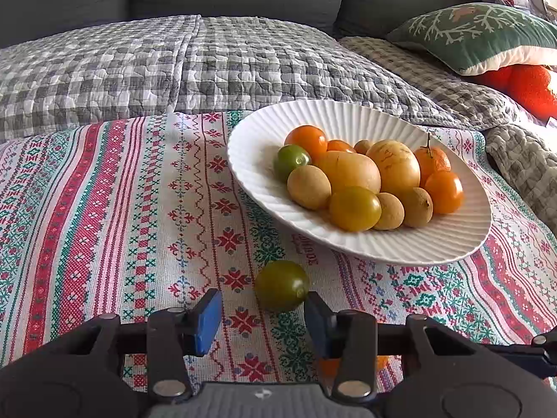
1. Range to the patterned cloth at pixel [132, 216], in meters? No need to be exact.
around 0.21 m
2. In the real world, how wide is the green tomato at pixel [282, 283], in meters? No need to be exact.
around 0.03 m
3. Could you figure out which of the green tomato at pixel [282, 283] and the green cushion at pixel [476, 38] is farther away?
the green cushion
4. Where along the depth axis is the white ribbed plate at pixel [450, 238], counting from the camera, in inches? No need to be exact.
around 7 in
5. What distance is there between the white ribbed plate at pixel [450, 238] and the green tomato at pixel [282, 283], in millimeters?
around 120 mm
